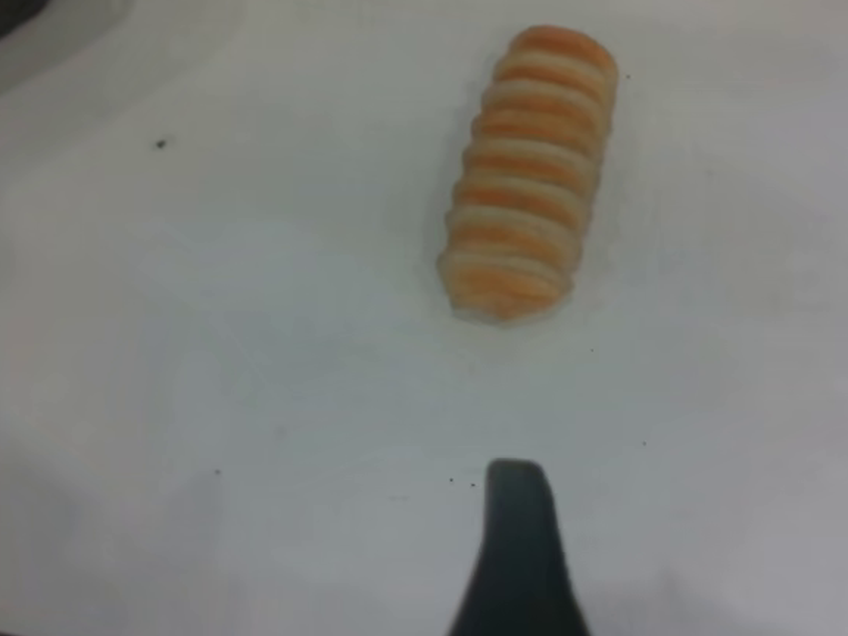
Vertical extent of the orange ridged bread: 4.6 centimeters
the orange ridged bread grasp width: 6.2 centimeters
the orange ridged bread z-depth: 39.4 centimeters
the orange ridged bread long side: 14.4 centimeters
